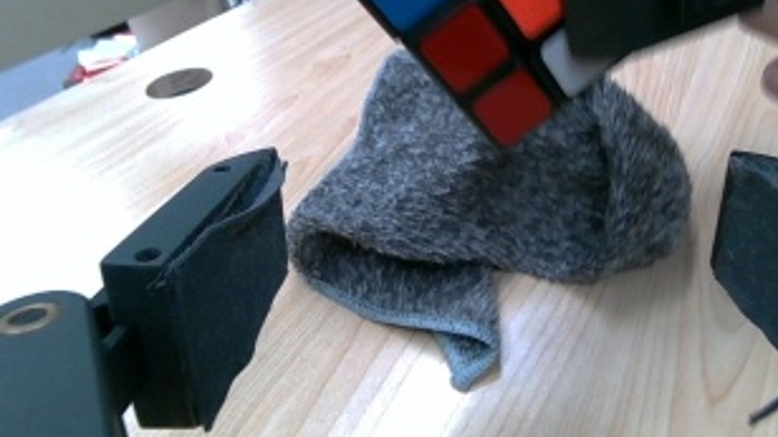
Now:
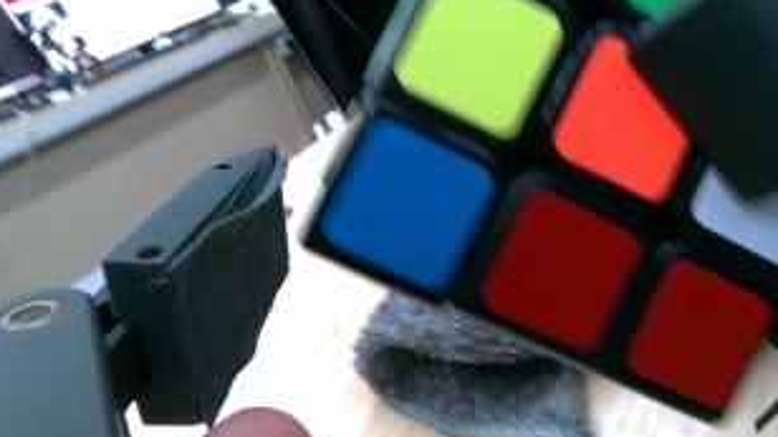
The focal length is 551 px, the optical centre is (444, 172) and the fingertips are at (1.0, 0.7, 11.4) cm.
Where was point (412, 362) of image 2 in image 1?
[340, 249]
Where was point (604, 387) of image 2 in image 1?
[515, 294]
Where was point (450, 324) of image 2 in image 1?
[389, 220]
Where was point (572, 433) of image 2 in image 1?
[485, 329]
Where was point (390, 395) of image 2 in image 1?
[313, 276]
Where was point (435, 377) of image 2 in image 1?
[361, 266]
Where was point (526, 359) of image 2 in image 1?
[452, 261]
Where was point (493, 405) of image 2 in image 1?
[415, 297]
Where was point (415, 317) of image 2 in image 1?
[353, 208]
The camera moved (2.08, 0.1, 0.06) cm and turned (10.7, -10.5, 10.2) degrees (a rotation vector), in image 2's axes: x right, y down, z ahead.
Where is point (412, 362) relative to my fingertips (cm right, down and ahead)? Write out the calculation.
In image 1: (340, 249)
Lens distortion: small
Corrected for the turn = (340, 249) rotated by (-10.7, 10.5, -10.2) degrees = (465, 365)
Shift in x = 465 - 412 = 53 px
Pixels from centre = 465 - 444 = 21 px
Depth = (focal length * move right - pixels from centre * move ahead) / shift = (551 * 2.08 - 21 * 0.06) / 53 = (1146.08 - 1.26) / 53 = 1144.82 / 53 = 21.6 cm
Right of the camera = (x - centre x) * depth / focal length = (412 - 444) * 21.6 / 551 = -1.3 cm
Down from the camera = (y - centre y) * depth / focal length = (362 - 172) * 21.6 / 551 = 7.4 cm
From the fingertips = (right, down, depth) - fingertips = (-1.3, 7.4, 21.6) - (1.0, 0.7, 11.4) = (-2.3, 6.7, 10.2) cm
Is that point where the fingertips would close? no
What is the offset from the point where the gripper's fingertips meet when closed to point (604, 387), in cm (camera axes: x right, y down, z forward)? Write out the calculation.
In image 1: (515, 294)
Lens distortion: small
Corrected for the turn = (515, 294) rotated by (-10.7, 10.5, -10.2) degrees = (662, 390)
Shift in x = 662 - 604 = 58 px
Pixels from centre = 662 - 444 = 218 px
Depth = (focal length * move right - pixels from centre * move ahead) / shift = (551 * 2.08 - 218 * 0.06) / 58 = (1146.08 - 13.08) / 58 = 1133 / 58 = 19.5 cm
Right of the camera = (x - centre x) * depth / focal length = (604 - 444) * 19.5 / 551 = 5.7 cm
Down from the camera = (y - centre y) * depth / focal length = (387 - 172) * 19.5 / 551 = 7.6 cm
From the fingertips = (right, down, depth) - fingertips = (5.7, 7.6, 19.5) - (1.0, 0.7, 11.4) = (4.7, 6.9, 8.1) cm
Is that point where the fingertips would close? no
